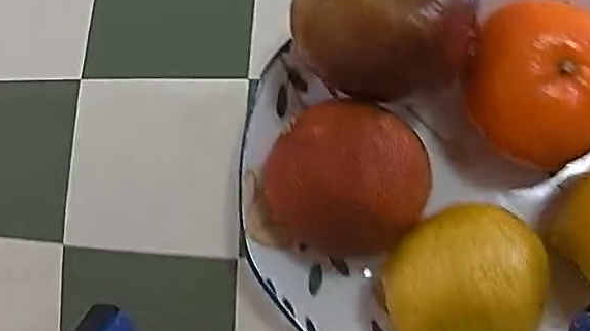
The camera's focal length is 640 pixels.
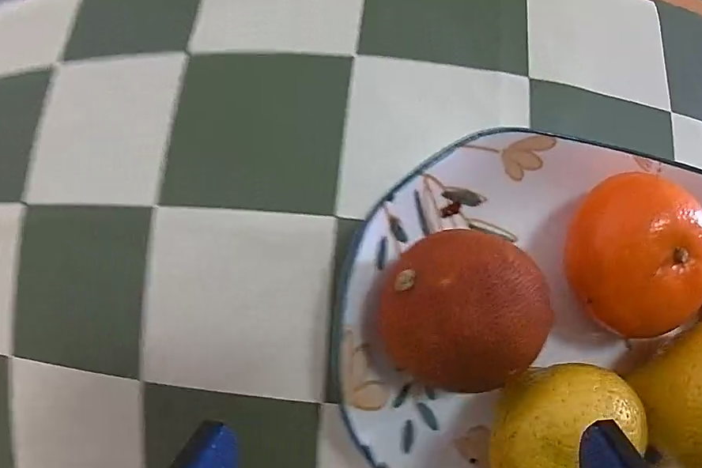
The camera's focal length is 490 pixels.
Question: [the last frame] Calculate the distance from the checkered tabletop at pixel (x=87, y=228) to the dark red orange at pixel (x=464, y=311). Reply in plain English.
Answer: approx 172 millimetres

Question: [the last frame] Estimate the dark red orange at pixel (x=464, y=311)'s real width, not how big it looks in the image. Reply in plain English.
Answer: Close to 57 millimetres.

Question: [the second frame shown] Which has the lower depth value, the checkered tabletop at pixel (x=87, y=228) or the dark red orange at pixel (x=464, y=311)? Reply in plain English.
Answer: The dark red orange is closer to the camera.

